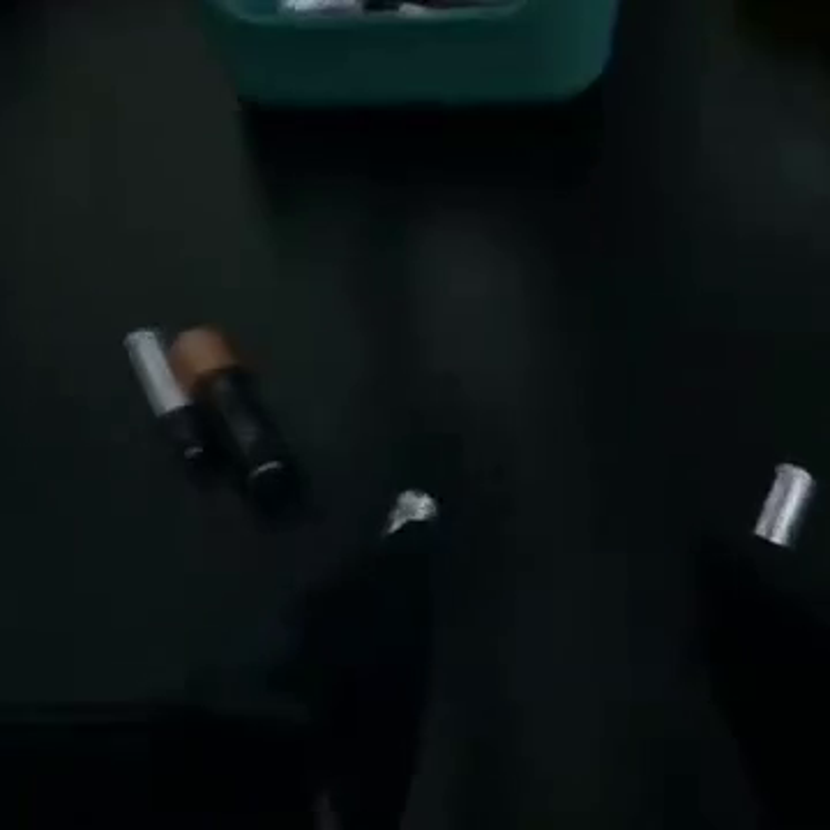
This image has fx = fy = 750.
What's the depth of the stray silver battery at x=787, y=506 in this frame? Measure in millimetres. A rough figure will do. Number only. 163
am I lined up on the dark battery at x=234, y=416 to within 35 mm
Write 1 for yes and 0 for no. 0
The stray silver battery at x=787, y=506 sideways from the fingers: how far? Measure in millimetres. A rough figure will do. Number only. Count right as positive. 55
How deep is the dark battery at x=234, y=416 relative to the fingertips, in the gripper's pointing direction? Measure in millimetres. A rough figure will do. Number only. 70
